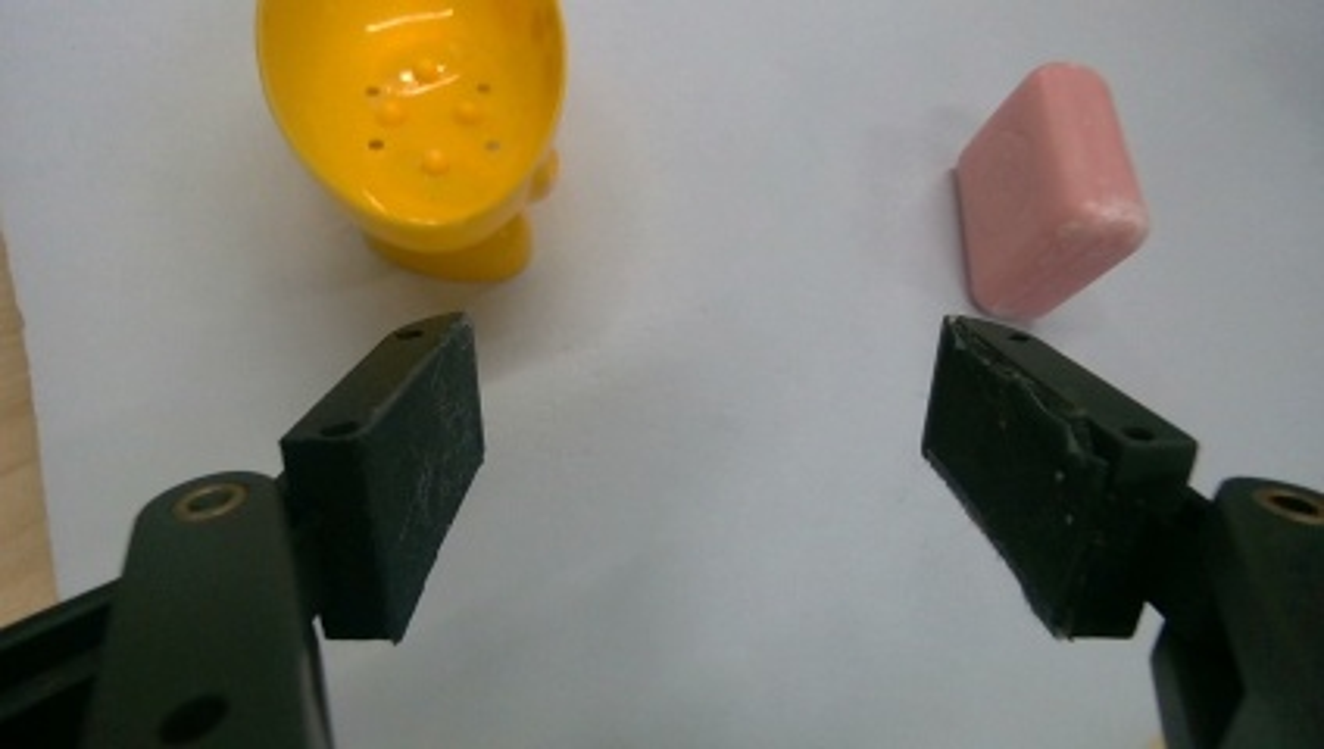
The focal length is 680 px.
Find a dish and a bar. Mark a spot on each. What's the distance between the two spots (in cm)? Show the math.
Dish: pixel (416, 117), depth ≈ 18.0 cm
Bar: pixel (1050, 188), depth ≈ 20.8 cm
Offset in the image plane ≈ 18.6 cm
Depth offset = 20.8 - 18.0 = 2.8 cm
Total distance = sqrt(offset in the image plane^2 + depth offset^2) = sqrt(18.6^2 + 2.8^2) = 18.8 cm
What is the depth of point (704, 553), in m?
0.18
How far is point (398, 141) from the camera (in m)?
0.17
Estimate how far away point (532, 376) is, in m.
0.19
